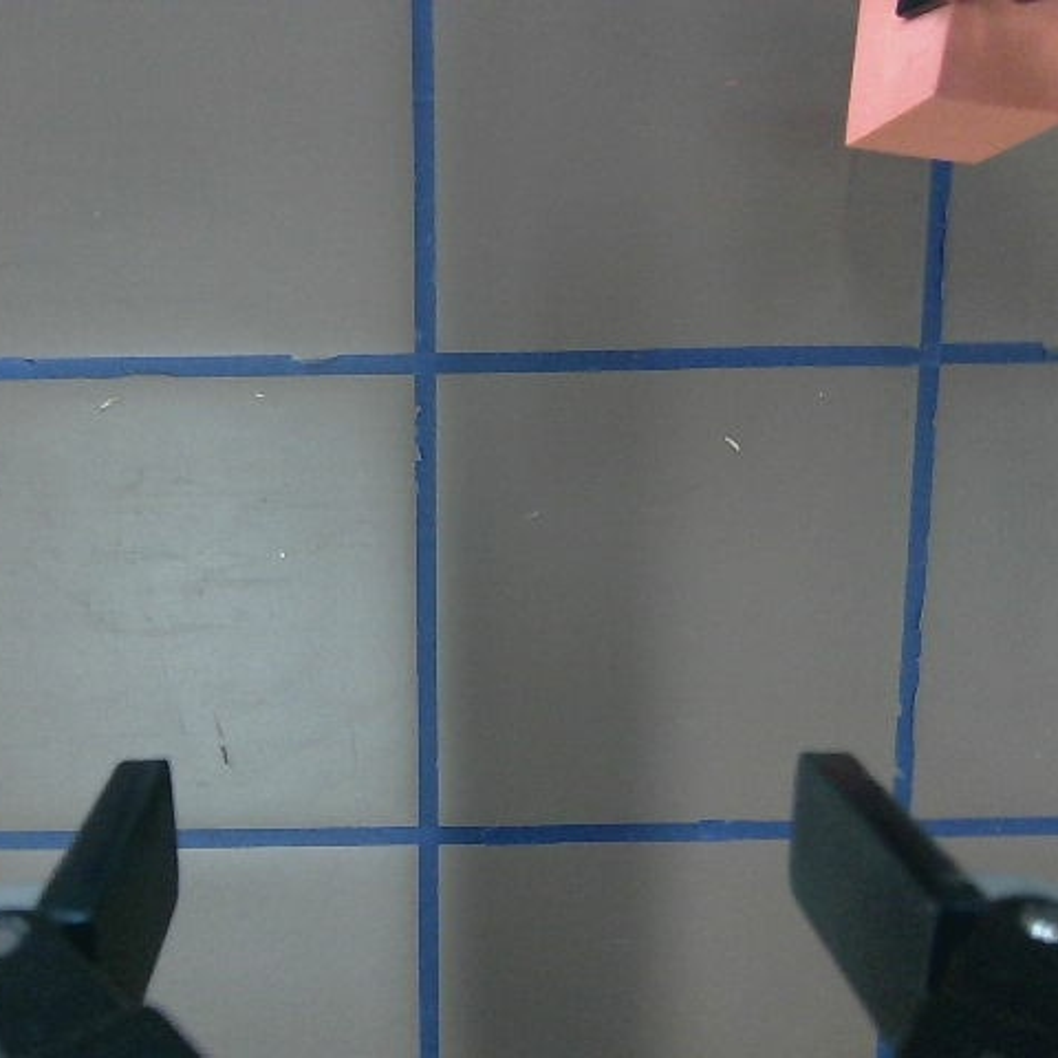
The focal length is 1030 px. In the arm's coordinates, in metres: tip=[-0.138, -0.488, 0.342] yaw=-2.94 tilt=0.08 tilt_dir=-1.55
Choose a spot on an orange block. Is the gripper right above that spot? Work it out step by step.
Orange block: pixel (970, 78)
Spot straight below the gripper: (437, 518)
Error right in the image ~ 0.176 m
Error up in the image ~ 0.160 m
Image right, in the arm's axes = (cos(yaw), sin(yaw)) = (cos(-2.94), sin(-2.94)) = (-0.980, -0.200)
Image up, in the arm's axes = (-sin(yaw), cos(yaw)) = (0.200, -0.980)
Move = error right * image right + error up * image up = 0.176 * (-0.980, -0.200) + 0.160 * (0.200, -0.980) = (-0.140, -0.192) m
Target = tip + move = (-0.138, -0.488) + (-0.140, -0.192) = (-0.278, -0.680) m
Length of the move = sqrt((-0.140)**2 + (-0.192)**2) = 0.238 m
Lined up (within 0.02 m)? 0.238 >= 0.02, so no
